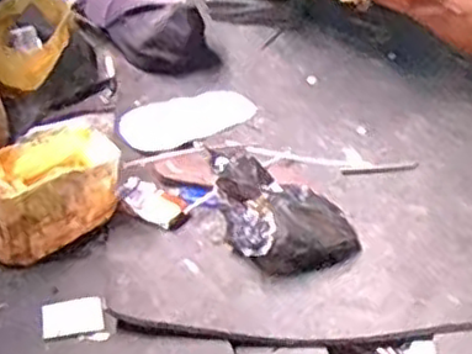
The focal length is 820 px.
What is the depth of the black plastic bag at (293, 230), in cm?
111.1
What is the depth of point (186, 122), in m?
1.33
